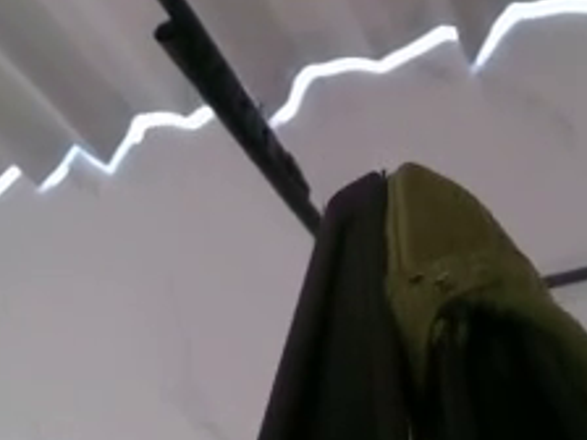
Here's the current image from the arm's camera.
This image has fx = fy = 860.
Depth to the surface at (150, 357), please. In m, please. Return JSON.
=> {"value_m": 1.52}
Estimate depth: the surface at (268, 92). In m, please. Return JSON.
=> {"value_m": 1.64}
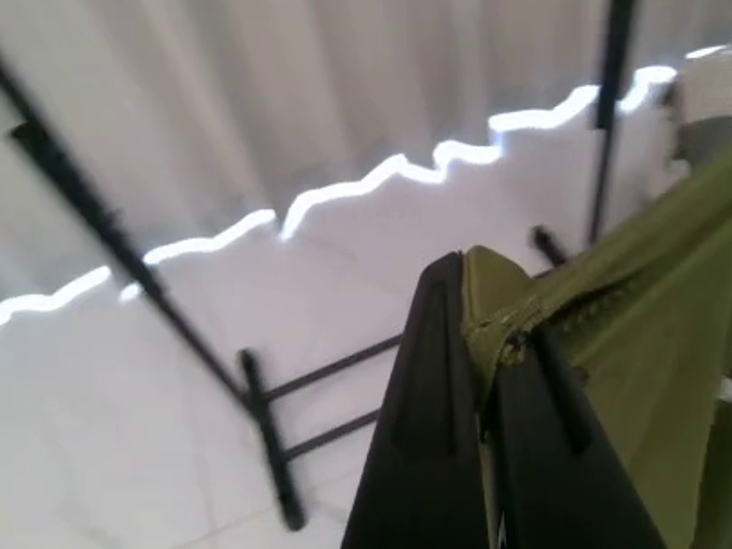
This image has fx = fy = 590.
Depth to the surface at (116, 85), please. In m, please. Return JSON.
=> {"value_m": 1.25}
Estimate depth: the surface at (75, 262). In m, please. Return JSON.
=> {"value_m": 1.49}
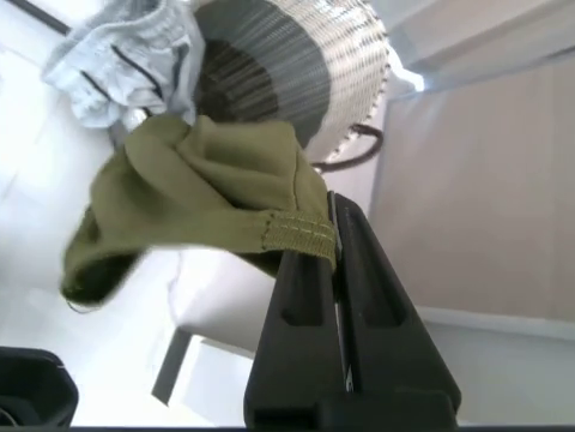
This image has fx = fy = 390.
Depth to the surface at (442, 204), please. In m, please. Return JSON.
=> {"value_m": 1.18}
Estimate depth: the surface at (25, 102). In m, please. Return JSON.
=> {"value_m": 0.75}
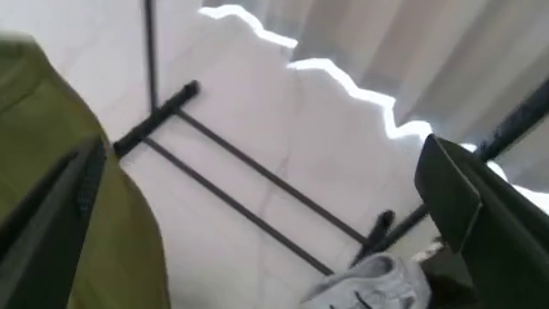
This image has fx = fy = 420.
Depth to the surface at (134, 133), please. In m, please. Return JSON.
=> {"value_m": 1.18}
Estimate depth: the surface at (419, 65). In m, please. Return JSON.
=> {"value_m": 1.36}
